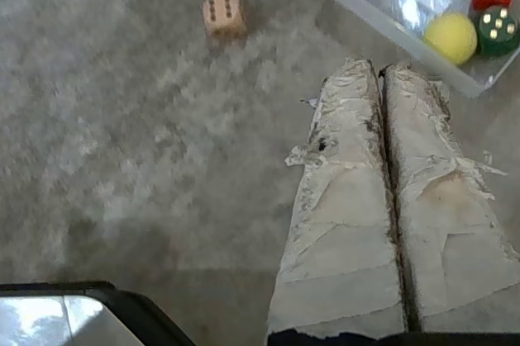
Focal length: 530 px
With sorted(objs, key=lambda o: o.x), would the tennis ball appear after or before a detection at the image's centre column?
after
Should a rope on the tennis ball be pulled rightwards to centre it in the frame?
no
